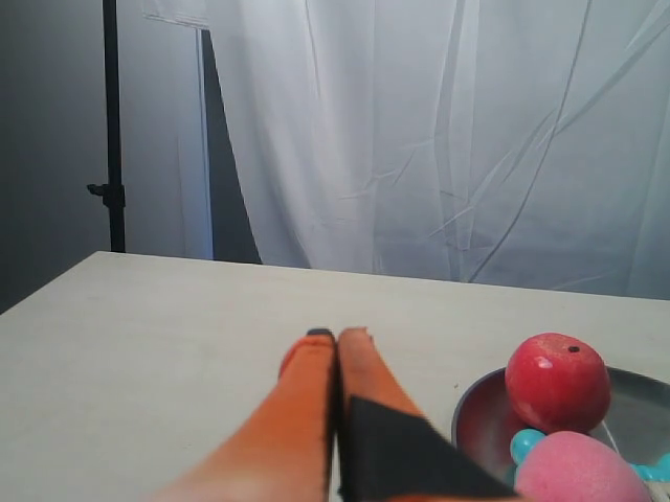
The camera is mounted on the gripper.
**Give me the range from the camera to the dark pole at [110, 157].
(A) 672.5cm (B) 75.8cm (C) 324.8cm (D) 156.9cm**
B

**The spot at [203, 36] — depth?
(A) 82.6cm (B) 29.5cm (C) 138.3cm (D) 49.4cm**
A

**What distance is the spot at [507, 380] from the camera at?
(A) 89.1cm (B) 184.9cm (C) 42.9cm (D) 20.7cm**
C

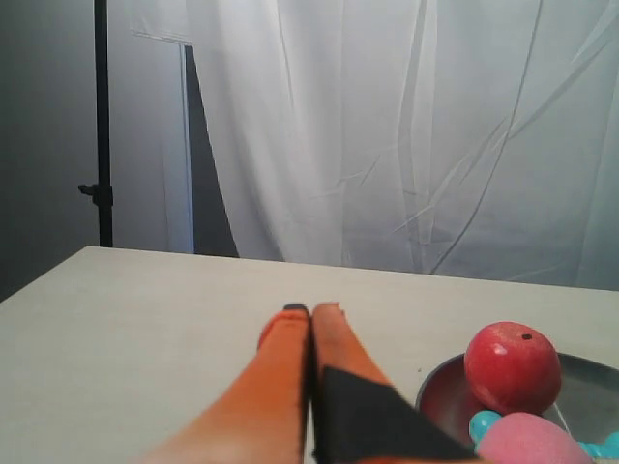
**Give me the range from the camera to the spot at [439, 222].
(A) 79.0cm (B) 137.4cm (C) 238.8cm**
A

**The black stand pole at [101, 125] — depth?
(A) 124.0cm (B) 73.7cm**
B

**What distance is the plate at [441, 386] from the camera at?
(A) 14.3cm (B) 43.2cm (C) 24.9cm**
B

